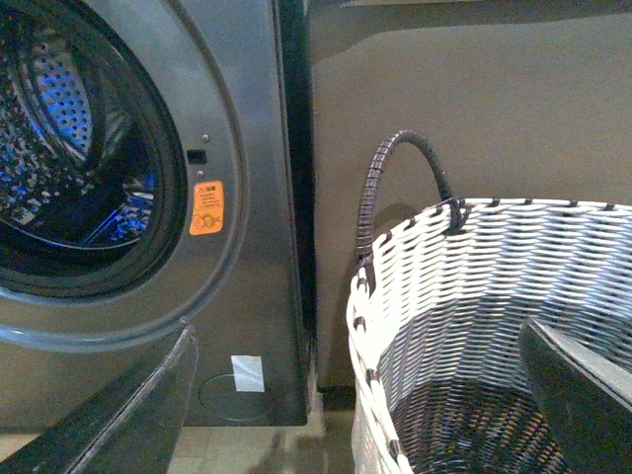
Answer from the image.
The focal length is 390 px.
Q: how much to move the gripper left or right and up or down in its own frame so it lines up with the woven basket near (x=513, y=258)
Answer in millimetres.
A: Aligning the claw with the woven basket near (x=513, y=258) in the gripper frame takes 196 mm to the right and 148 mm down.
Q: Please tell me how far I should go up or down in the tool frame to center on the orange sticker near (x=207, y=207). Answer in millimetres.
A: The up/down move of the end effector in its own frame that lines it up with the orange sticker near (x=207, y=207) is 108 mm down.
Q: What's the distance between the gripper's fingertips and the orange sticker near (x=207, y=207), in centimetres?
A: Around 34.5 cm to the orange sticker near (x=207, y=207).
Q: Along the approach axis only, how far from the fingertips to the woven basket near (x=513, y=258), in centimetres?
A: 26.8 cm forward.
